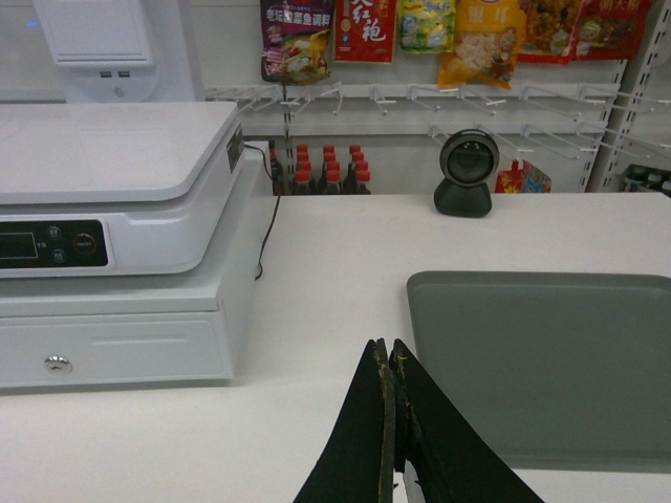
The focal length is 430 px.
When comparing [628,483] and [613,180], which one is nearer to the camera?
[628,483]

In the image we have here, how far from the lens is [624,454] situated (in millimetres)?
336

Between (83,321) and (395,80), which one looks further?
(395,80)

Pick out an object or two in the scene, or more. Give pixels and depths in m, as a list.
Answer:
- red rectangular snack packet [365,29]: 0.971 m

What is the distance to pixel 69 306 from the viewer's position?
328 mm

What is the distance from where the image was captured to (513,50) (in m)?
0.997

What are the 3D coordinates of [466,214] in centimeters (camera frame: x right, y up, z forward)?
(19.5, 7.6, 68.6)

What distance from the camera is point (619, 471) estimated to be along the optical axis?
32.6 centimetres

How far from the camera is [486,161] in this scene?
25.87 inches

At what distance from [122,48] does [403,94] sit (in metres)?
0.714

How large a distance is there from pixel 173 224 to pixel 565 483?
0.353m

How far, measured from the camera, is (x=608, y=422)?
360 mm

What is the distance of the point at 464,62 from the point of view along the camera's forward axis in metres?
1.012

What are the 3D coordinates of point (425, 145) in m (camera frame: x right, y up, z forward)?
(0.219, 0.319, 1.161)

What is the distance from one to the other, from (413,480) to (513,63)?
1.129 metres

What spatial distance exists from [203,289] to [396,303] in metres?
0.237

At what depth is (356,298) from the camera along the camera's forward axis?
0.507 m

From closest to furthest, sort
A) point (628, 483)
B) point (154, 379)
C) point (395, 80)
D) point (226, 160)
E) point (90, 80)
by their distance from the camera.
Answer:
point (628, 483) < point (154, 379) < point (226, 160) < point (90, 80) < point (395, 80)
